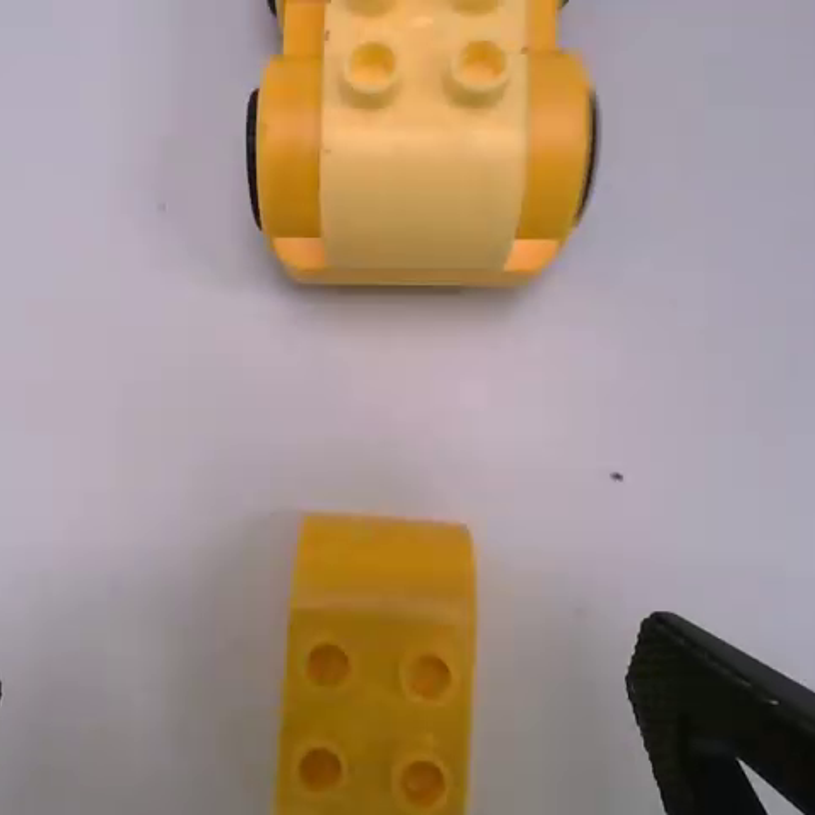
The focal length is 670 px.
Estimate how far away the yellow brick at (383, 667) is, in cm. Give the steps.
Actual span: about 3.0 cm
Edge pixels: (285, 663), (473, 672)
Span in pixels = sqrt((473 - 285)^2 + (672 - 663)^2) = 188 px
Distance from the camera = focal length * actual span / span in pixels = 670 * 3.0 / 188 = 10.7 cm
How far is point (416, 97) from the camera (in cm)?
10.0
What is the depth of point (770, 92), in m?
0.136
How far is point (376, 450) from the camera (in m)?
0.133
